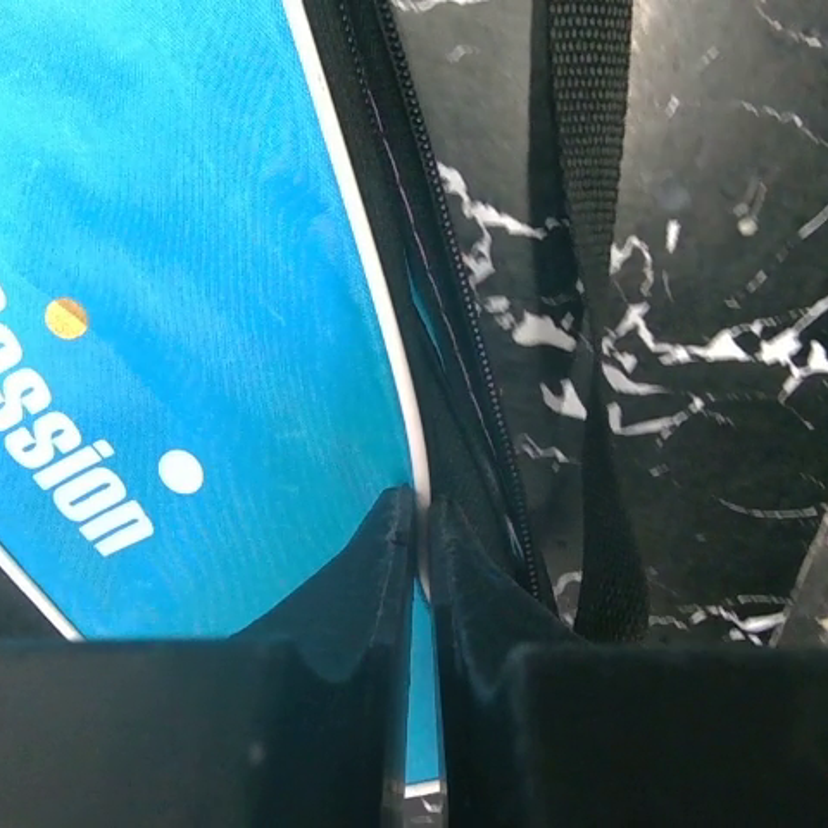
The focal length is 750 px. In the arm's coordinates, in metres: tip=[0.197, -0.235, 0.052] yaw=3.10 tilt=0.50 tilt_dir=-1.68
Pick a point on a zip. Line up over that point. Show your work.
Zip: pixel (497, 435)
Going straight down, the gripper lands at: (418, 464)
Offset right in the image ≈ 0.019 m
Offset up in the image ≈ 0.004 m
Image right, in the arm's axes = (cos(yaw), sin(yaw)) = (cos(3.10), sin(3.10)) = (-0.999, 0.042)
Image up, in the arm's axes = (-sin(yaw), cos(yaw)) = (-0.042, -0.999)
Move = offset right × image right + offset up × image up = 0.019 × (-0.999, 0.042) + 0.004 × (-0.042, -0.999) = (-0.019, -0.003) m
Goal = tip + move = (0.197, -0.235) + (-0.019, -0.003) = (0.178, -0.238) m
Distance to move = √((-0.019)² + (-0.003)²) = 0.019 m
Lined up already (within 0.02 m)? 0.019 < 0.02, so yes
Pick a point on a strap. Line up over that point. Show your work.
Strap: pixel (604, 611)
Going straight down, the gripper lands at: (418, 464)
Offset right in the image ≈ 0.051 m
Offset up in the image ≈ -0.052 m
Image right, in the arm's axes = (cos(yaw), sin(yaw)) = (cos(3.10), sin(3.10)) = (-0.999, 0.042)
Image up, in the arm's axes = (-sin(yaw), cos(yaw)) = (-0.042, -0.999)
Move = offset right × image right + offset up × image up = 0.051 × (-0.999, 0.042) + (-0.052) × (-0.042, -0.999) = (-0.049, 0.054) m
Goal = tip + move = (0.197, -0.235) + (-0.049, 0.054) = (0.148, -0.181) m
Distance to move = √((-0.049)² + 0.054²) = 0.073 m
Lined up already (within 0.02 m)? 0.073 ≥ 0.02, so no
